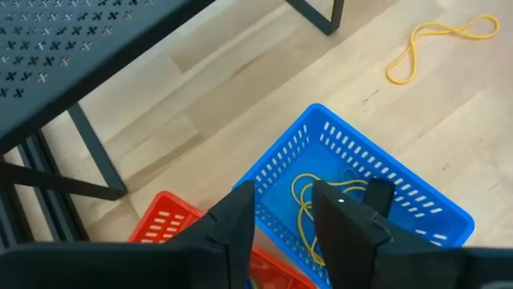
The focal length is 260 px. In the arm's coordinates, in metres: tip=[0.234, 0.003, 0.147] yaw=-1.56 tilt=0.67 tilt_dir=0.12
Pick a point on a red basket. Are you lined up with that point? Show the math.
Red basket: pixel (171, 215)
Going straight down, the gripper lands at: (283, 216)
Gap right in the image ≈ -0.107 m
Gap up in the image ≈ -0.001 m
Image right, in the arm's axes = (cos(yaw), sin(yaw)) = (cos(-1.56), sin(-1.56)) = (0.011, -1.000)
Image up, in the arm's axes = (-sin(yaw), cos(yaw)) = (1.000, 0.011)
Move = gap right · image right + gap up · image up = -0.107 · (0.011, -1.000) + (-0.001) · (1.000, 0.011) = (-0.002, 0.107) m
Target = tip + move = (0.234, 0.003) + (-0.002, 0.107) = (0.232, 0.110) m
Distance to move = √((-0.002)² + 0.107²) = 0.107 m
Lined up (within 0.02 m)? 0.107 ≥ 0.02, so no
